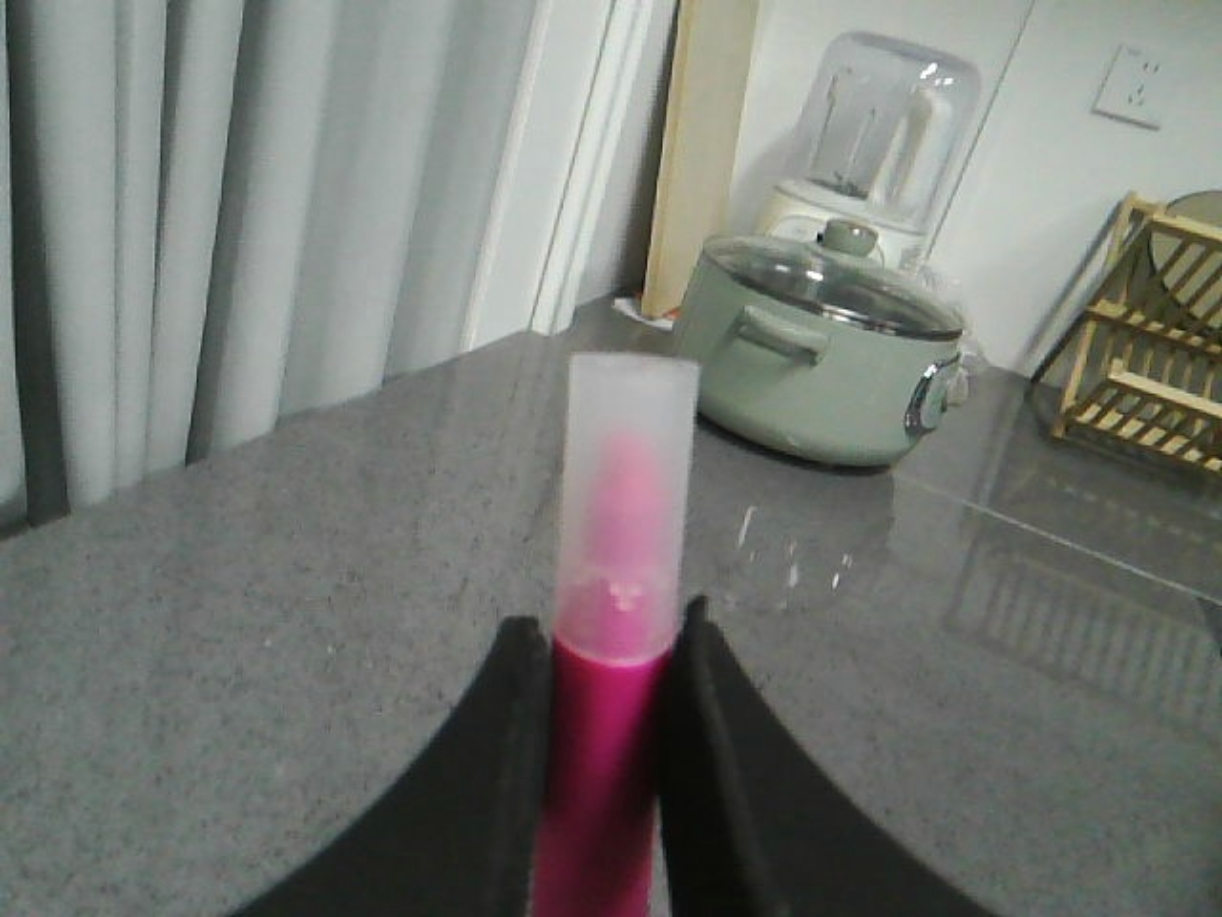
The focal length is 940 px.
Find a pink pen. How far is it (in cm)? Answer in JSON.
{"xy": [631, 402], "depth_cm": 10.6}
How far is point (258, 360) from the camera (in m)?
0.592
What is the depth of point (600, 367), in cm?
10.7
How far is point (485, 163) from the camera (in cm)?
74.5
